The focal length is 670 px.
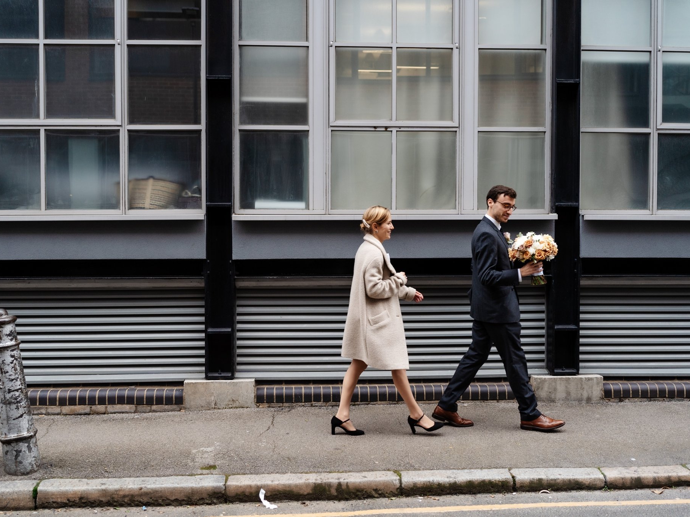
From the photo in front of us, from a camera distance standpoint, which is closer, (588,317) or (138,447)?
(138,447)

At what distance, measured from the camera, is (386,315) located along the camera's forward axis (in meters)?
5.72

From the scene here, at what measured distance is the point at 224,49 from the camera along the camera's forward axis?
6874 mm

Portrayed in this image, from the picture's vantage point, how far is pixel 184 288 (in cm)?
712

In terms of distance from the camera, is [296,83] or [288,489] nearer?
[288,489]

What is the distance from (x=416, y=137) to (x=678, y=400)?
3.97 metres

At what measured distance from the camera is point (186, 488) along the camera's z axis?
4.73m

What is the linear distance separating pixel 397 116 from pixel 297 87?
1.14m

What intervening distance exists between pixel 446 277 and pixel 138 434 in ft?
11.5

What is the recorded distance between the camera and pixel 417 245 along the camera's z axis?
7183mm

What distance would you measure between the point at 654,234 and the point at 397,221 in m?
2.83

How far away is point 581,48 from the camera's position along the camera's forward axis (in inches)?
290

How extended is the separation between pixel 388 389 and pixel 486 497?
226 centimetres

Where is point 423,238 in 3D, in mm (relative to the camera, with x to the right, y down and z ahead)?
(843, -221, 7188)

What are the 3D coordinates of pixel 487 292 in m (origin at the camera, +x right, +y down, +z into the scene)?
(1.26, 0.30, 5.93)

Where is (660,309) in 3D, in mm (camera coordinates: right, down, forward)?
(3505, 568, 7436)

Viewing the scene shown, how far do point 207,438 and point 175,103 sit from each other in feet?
11.6

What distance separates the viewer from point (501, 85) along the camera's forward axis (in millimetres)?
7360

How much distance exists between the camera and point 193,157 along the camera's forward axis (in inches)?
282

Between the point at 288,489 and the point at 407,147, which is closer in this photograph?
the point at 288,489

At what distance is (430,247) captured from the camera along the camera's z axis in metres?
7.19
